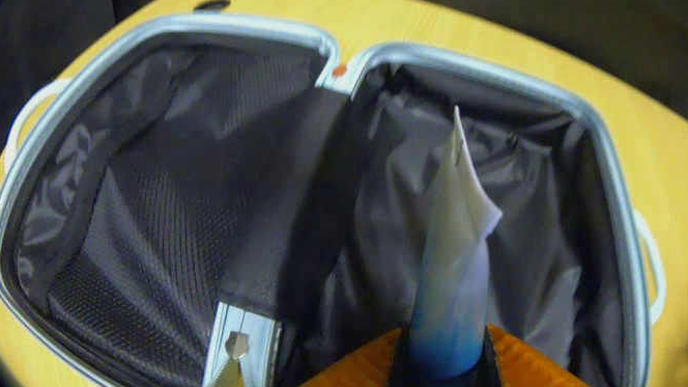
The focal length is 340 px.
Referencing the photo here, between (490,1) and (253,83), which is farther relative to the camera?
(490,1)

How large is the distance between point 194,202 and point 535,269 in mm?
249

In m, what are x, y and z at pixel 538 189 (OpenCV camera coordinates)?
(0.171, -0.004, 0.255)

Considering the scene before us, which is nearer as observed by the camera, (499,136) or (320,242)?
(320,242)

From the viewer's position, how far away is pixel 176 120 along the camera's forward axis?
0.227 meters

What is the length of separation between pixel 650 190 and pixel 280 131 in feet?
1.360

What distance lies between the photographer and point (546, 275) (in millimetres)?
211

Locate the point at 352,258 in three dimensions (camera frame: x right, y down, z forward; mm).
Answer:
(4, 48, 214)

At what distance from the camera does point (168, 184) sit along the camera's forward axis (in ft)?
0.653

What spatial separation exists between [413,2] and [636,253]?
1.539ft

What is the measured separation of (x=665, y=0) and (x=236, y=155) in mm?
569

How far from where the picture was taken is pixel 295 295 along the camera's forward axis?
15.6 cm

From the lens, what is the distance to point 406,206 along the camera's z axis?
24.0 centimetres

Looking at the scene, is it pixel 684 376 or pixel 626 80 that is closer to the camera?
pixel 684 376

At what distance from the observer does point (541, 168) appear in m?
0.266

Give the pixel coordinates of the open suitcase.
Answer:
(205, 209)

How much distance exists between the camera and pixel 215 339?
0.134 meters

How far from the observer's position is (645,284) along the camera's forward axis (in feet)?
0.484
